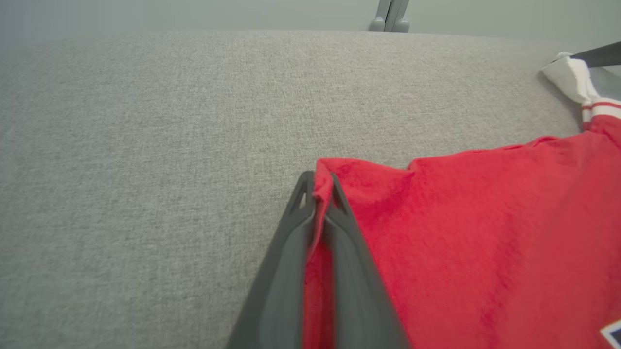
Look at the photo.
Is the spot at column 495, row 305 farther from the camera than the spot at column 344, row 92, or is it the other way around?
The spot at column 344, row 92

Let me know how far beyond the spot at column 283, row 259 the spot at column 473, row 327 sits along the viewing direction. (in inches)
~1.2 inches

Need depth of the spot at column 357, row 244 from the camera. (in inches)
~2.8 inches

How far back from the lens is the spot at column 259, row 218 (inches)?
~4.6 inches

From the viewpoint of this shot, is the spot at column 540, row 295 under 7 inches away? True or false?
True

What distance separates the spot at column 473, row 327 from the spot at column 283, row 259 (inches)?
~3.5 inches

